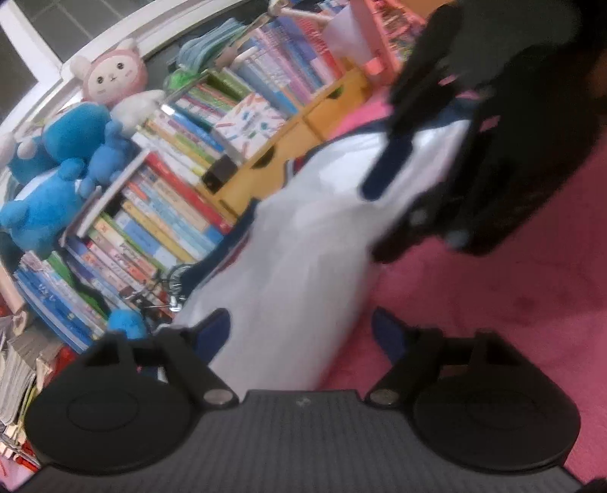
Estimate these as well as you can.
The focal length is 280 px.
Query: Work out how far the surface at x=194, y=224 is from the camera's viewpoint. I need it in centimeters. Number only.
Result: 47.9
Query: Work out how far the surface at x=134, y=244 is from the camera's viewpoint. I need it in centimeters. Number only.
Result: 43.2
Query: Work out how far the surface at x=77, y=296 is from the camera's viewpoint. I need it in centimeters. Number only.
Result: 35.0
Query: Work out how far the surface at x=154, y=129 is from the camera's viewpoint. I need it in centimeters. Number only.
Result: 45.9
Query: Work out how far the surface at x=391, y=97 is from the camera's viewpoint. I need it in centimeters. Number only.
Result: 14.4
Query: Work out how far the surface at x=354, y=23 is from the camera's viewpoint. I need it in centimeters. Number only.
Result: 48.4
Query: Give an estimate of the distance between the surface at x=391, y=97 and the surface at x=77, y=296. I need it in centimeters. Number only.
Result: 49.6
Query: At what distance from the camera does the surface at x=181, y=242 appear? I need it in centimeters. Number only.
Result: 47.4
